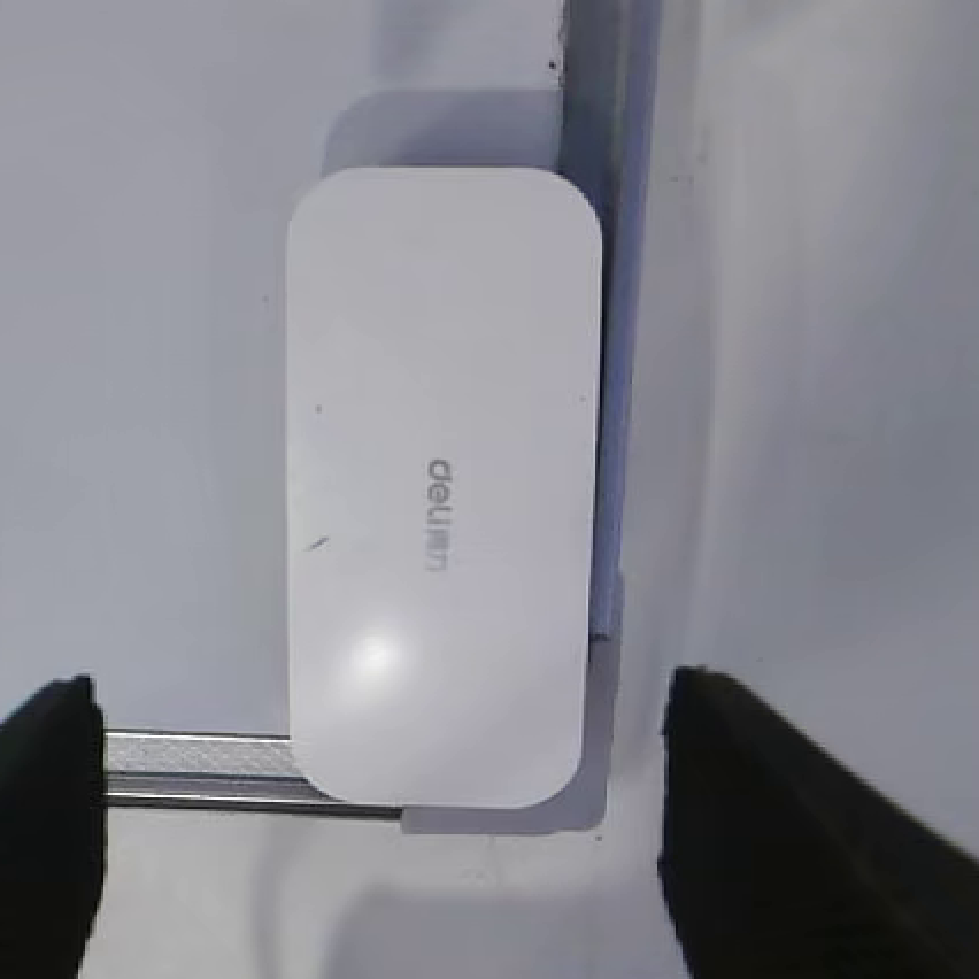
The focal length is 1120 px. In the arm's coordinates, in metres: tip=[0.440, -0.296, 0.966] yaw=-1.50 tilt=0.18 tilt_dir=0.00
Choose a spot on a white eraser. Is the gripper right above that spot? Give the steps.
White eraser: pixel (442, 483)
Going straight down, the gripper lands at: (361, 510)
Offset right in the image ≈ 0.016 m
Offset up in the image ≈ 0.005 m
Image right, in the arm's axes = (cos(yaw), sin(yaw)) = (cos(-1.50), sin(-1.50)) = (0.071, -0.997)
Image up, in the arm's axes = (-sin(yaw), cos(yaw)) = (0.997, 0.071)
Move = offset right × image right + offset up × image up = 0.016 × (0.071, -0.997) + 0.005 × (0.997, 0.071) = (0.006, -0.016) m
Target = tip + move = (0.440, -0.296) + (0.006, -0.016) = (0.446, -0.312) m
Length of the move = √(0.006² + (-0.016)²) = 0.017 m
Lined up (within 0.02 m)? 0.017 < 0.02, so yes
